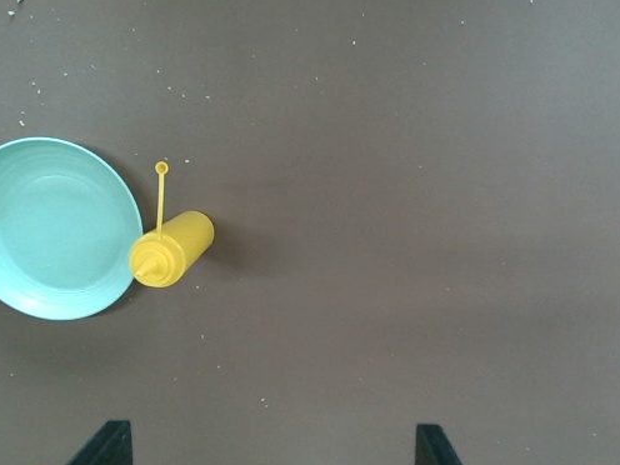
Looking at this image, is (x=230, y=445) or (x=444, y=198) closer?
(x=444, y=198)

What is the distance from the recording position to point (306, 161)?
53.0 cm

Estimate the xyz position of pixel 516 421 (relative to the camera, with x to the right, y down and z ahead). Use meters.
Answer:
(0.259, 0.237, 0.589)

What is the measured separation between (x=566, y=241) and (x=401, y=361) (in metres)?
0.235

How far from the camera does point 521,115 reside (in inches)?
20.67

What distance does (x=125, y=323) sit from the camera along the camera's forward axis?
0.561 metres

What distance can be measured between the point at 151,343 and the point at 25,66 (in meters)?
0.328

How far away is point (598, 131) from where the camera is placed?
528 mm

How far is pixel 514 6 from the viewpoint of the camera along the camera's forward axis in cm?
50.7

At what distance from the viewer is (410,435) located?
590 mm

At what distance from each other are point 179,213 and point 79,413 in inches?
11.18

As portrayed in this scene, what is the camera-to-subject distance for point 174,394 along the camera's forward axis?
0.578 m

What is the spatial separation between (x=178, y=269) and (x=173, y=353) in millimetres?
206

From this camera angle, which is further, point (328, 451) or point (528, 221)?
point (328, 451)

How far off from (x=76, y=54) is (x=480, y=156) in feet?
1.448

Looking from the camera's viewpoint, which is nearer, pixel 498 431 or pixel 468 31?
pixel 468 31

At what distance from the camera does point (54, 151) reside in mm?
512

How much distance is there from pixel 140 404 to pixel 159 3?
17.86 inches

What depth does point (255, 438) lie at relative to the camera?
58.9 cm

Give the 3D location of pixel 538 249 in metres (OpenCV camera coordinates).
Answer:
(0.261, 0.020, 0.551)

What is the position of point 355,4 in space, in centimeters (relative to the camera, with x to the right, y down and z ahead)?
(4.7, -23.2, 50.4)
